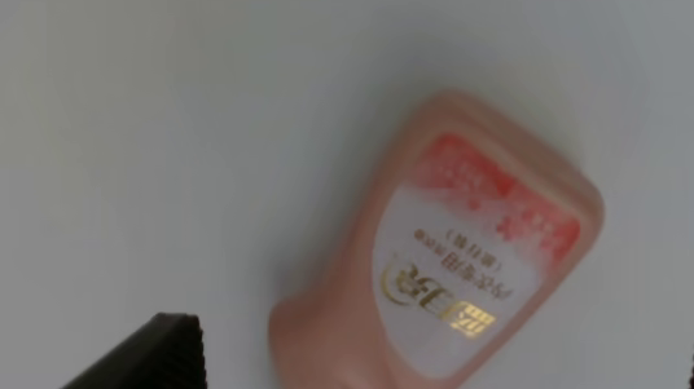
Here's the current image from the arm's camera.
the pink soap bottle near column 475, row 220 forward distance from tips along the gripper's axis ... 0.06 metres
